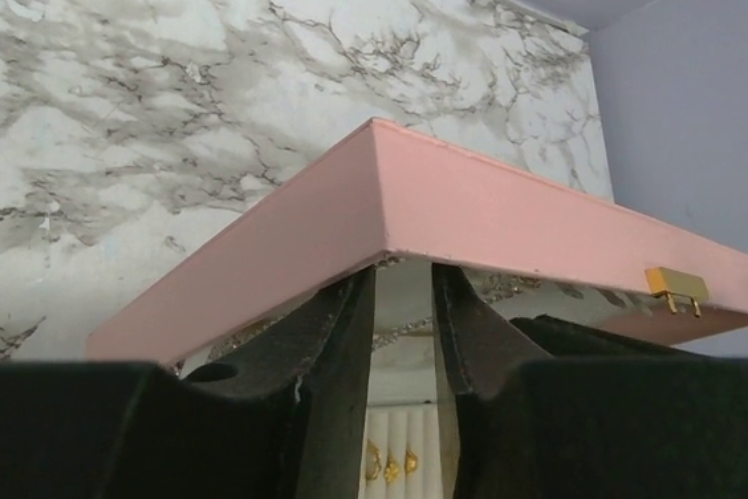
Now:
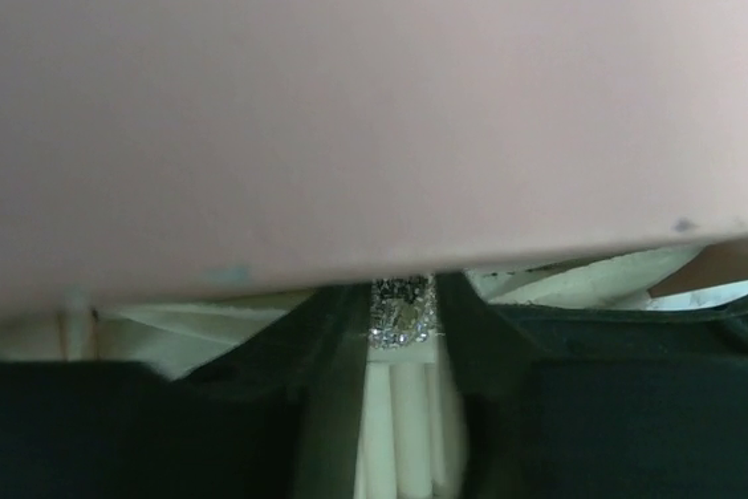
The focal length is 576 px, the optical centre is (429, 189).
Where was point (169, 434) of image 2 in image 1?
on the gripper
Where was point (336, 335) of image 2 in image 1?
on the gripper
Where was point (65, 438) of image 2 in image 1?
on the gripper
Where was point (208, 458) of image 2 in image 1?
on the gripper
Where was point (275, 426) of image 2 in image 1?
on the gripper
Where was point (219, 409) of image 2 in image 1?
on the gripper
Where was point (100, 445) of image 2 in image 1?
on the gripper
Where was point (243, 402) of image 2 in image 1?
on the gripper
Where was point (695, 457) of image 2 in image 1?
on the gripper
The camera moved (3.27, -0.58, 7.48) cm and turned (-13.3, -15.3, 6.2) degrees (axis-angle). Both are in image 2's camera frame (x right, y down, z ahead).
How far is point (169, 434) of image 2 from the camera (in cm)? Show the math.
In image 1: it moves with the camera, so can't triangulate
Depth ≈ 4.3 cm
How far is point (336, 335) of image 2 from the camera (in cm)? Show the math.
In image 1: it moves with the camera, so can't triangulate
Depth ≈ 9.4 cm
